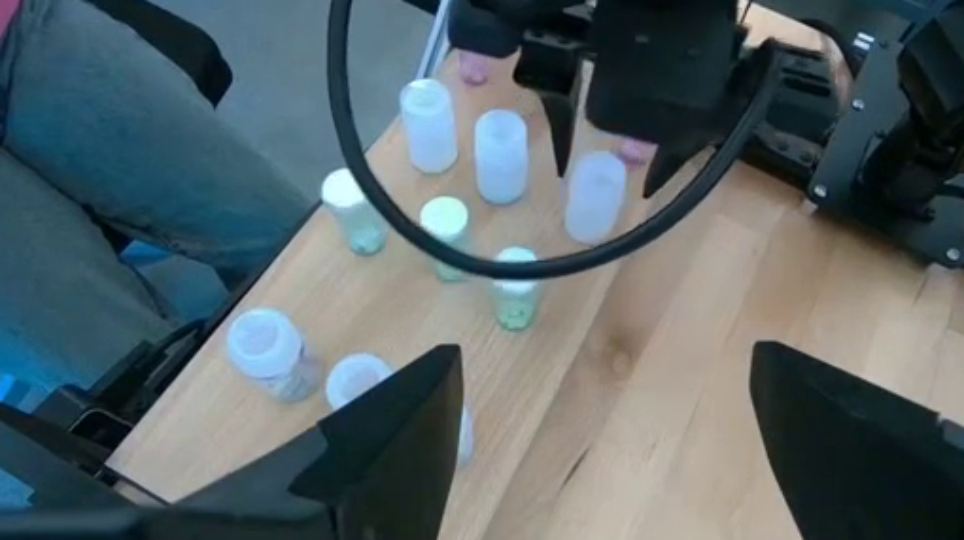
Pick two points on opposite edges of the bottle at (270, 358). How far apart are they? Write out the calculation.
Real size: about 3.2 cm
Opposite edges: (251, 378), (298, 331)
Size in pixels = sqrt((298 - 251)^2 + (378 - 331)^2) = 66 px
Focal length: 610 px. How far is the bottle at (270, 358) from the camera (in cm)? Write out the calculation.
Depth = focal length * real size / size in pixels = 610 * 3.2 / 66 = 29.6 cm
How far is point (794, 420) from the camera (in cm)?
9.5
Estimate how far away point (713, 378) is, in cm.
42.3
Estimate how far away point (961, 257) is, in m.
0.457
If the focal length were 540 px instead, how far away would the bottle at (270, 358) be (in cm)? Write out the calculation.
Depth = focal length * real size / size in pixels = 540 * 3.2 / 66 = 26.2 cm
